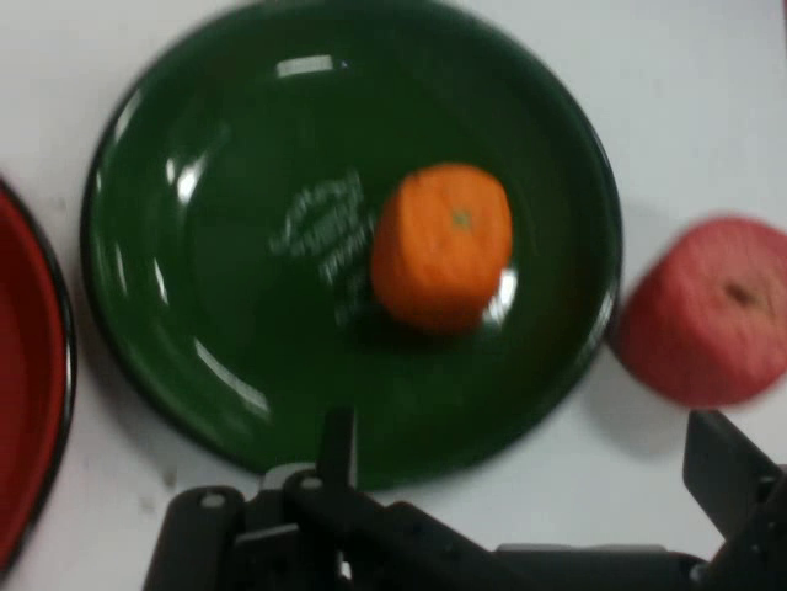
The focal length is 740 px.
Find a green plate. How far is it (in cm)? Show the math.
Location: (209, 246)
Opposite edges: (81, 245), (621, 245)
Apparent size = 621 - 81 = 540 px
Real size ≈ 22.3 cm
Distance = focal length * real size / apparent size = 740 * 22.3 / 540 = 30.6 cm
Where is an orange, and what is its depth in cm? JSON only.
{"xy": [442, 246], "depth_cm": 29.4}
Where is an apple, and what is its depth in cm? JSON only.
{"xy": [707, 313], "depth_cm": 28.6}
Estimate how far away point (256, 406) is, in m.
0.30
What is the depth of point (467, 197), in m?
0.30
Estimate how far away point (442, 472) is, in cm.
28.9
